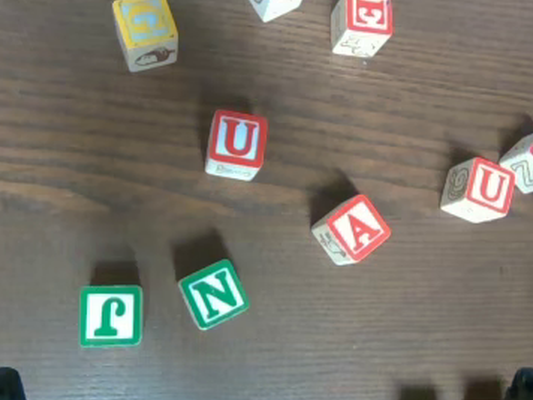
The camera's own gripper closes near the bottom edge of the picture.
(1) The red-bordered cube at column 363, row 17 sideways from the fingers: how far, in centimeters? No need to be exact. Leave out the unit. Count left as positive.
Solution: -6
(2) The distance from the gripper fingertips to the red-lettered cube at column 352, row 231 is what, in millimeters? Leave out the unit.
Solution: 194
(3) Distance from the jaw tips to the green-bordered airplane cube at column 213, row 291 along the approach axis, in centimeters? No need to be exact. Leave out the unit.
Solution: 15
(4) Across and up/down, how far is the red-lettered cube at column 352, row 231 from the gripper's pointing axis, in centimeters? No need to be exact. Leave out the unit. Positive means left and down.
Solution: [-5, 5]
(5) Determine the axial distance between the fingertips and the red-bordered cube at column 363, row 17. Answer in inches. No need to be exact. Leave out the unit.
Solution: 10
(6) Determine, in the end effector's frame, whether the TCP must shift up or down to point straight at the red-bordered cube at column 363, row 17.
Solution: up
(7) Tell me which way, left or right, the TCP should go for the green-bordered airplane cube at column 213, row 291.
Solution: left
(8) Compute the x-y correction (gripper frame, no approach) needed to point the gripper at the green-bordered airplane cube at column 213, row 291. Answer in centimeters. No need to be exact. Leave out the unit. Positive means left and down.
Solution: [2, 7]
